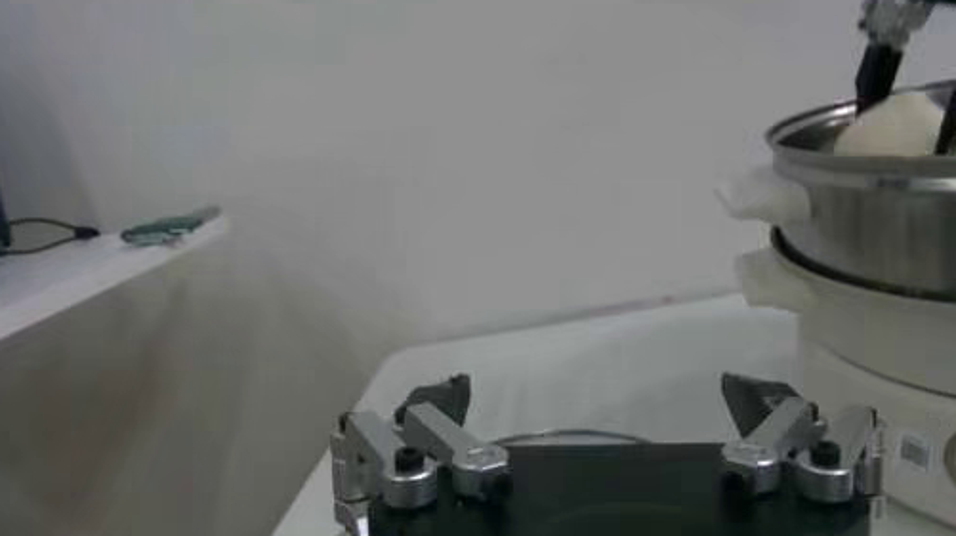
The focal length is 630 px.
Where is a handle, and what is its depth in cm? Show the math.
Location: (773, 287)
Edges: (753, 305), (786, 272)
Apparent span = √((786 − 753)² + (305 − 272)²) = 47 px
Physical span ≈ 3.1 cm
Depth = focal length × physical span / apparent span = 630 × 3.1 / 47 = 41.6 cm
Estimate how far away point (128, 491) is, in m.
0.830
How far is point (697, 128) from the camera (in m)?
0.682
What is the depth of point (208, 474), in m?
0.821
